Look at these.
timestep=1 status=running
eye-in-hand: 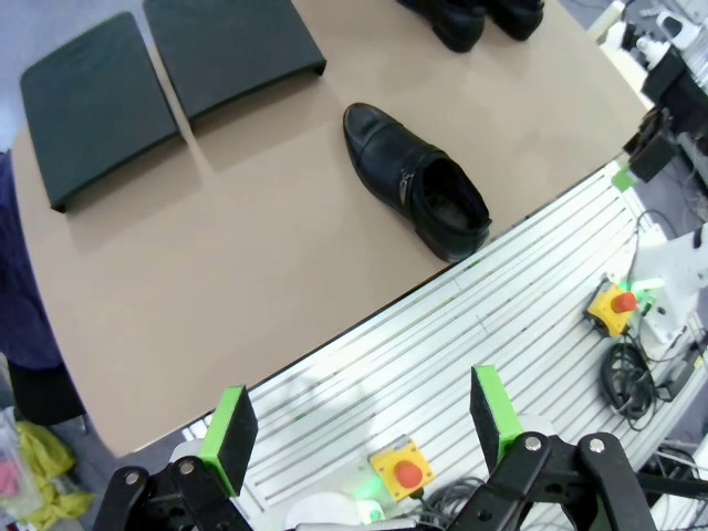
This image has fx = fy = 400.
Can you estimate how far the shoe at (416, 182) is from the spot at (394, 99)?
~20.7cm
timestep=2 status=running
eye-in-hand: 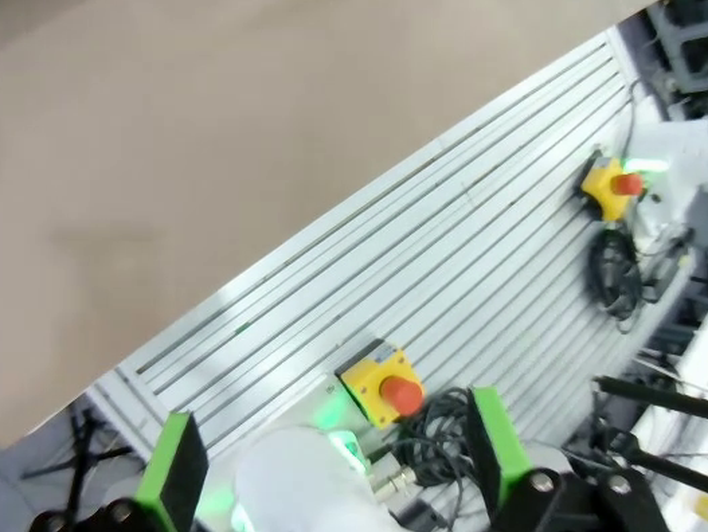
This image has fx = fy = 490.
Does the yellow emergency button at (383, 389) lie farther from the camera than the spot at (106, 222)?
yep
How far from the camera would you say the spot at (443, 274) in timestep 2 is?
~64.7cm
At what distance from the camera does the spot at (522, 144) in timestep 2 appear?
~69.0cm
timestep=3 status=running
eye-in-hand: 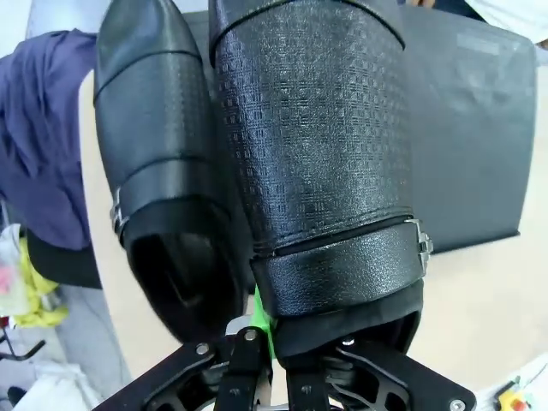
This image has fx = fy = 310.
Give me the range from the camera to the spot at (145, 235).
~15.7cm
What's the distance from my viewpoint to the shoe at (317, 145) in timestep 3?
~8.9cm
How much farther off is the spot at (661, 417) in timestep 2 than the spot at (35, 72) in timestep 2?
~47.0cm
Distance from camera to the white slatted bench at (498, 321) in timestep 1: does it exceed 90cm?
nope
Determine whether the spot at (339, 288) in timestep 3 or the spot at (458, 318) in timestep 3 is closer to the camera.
the spot at (339, 288) in timestep 3
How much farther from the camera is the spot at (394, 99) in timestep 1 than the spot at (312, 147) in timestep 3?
50.6cm
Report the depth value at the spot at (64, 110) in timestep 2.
~31.8cm
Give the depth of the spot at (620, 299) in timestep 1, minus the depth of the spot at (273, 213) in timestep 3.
52.8cm
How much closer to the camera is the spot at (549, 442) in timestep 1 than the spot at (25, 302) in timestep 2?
21.4cm
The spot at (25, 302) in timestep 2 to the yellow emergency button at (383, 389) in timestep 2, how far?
~38.3cm
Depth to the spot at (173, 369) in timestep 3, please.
~9.3cm
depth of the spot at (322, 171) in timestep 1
~55.4cm
